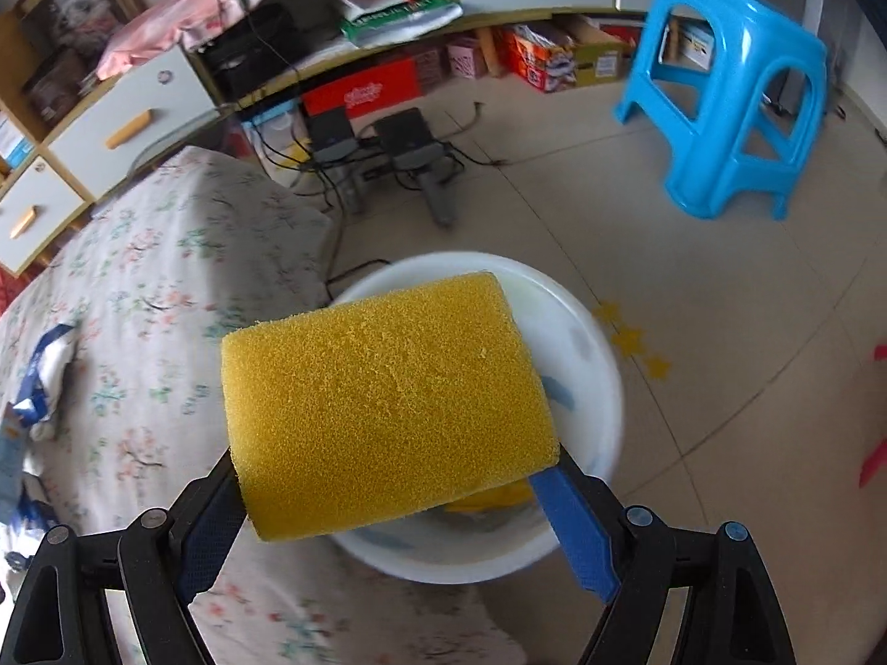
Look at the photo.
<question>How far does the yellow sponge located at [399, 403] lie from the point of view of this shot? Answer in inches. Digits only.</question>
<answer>3.7</answer>
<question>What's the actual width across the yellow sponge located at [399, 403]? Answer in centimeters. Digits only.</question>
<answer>5.7</answer>
